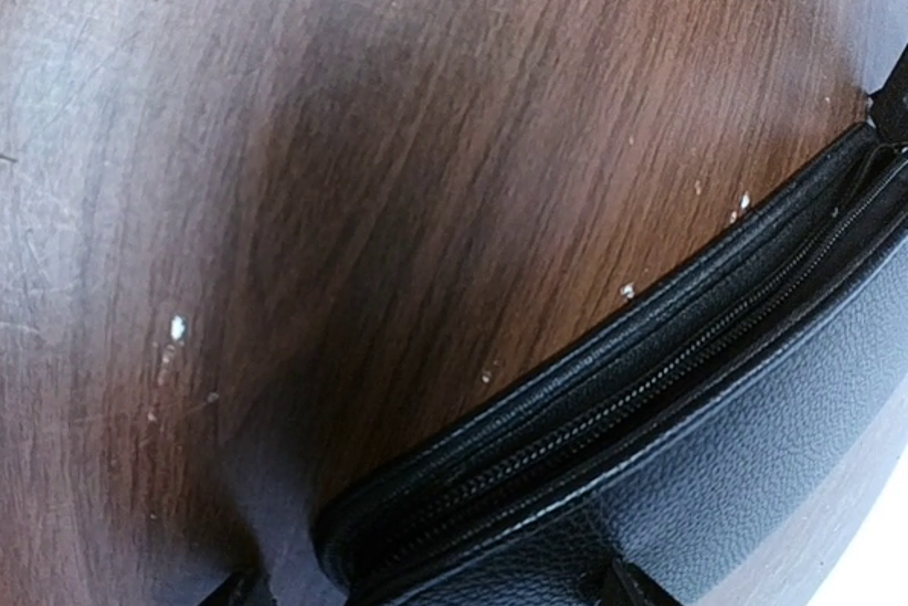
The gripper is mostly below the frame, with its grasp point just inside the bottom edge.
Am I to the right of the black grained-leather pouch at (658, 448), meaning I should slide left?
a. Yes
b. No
b
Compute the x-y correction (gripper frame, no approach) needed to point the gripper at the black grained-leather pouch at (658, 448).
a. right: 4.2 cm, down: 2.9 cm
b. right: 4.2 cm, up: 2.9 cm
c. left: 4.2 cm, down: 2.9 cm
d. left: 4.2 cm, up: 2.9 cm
b
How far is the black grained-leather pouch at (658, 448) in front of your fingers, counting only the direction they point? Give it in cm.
1.0 cm
